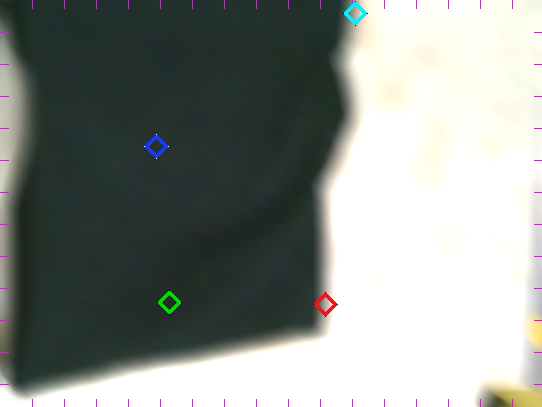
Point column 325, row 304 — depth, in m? The range from the camera to point column 325, row 304 is 0.38 m.
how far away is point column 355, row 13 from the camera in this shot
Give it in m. The depth of point column 355, row 13 is 0.42 m.
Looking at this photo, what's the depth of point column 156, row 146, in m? Looking through the camera, point column 156, row 146 is about 0.29 m away.
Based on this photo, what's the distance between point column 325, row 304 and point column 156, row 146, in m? The straight-line distance between point column 325, row 304 and point column 156, row 146 is 0.17 m.
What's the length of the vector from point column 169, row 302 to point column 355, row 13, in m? The vector from point column 169, row 302 to point column 355, row 13 has a length of 0.26 m.
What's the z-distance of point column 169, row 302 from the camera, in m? From where the picture was taken, point column 169, row 302 is about 0.30 m away.
